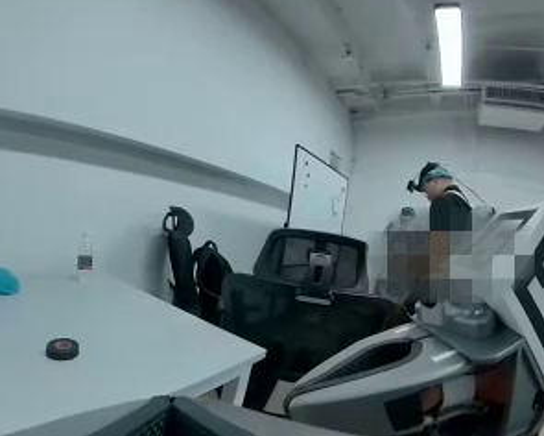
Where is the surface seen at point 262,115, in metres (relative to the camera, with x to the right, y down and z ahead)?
(-0.048, -0.847, 2.370)

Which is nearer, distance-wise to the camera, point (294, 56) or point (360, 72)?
point (294, 56)

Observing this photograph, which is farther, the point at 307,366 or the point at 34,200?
the point at 34,200

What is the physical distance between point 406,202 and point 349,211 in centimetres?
82.1

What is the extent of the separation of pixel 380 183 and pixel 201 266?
136.56 inches

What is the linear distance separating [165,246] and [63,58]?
1228 millimetres

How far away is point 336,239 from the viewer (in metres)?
0.812

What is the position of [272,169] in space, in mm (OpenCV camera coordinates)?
(7, -422, 2515)

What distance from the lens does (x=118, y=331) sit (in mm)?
612

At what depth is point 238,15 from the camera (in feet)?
6.868

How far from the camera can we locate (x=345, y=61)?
3.128m

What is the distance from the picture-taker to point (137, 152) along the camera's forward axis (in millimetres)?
1489

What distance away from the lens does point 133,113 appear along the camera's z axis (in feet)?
4.374

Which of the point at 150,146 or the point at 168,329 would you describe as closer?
the point at 168,329

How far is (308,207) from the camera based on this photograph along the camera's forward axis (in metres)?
2.292

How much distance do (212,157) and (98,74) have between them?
0.895m

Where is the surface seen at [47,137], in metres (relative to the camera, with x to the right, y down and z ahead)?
(-1.012, -0.439, 1.031)

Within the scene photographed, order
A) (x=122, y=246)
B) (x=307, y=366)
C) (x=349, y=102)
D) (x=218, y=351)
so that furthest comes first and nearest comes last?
(x=349, y=102) → (x=122, y=246) → (x=307, y=366) → (x=218, y=351)

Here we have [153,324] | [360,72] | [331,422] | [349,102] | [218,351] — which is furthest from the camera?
[349,102]

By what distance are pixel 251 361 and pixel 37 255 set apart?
1123 mm

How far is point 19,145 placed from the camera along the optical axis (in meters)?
0.918

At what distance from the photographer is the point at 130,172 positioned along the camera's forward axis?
1.454m

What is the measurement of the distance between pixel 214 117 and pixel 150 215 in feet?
2.642
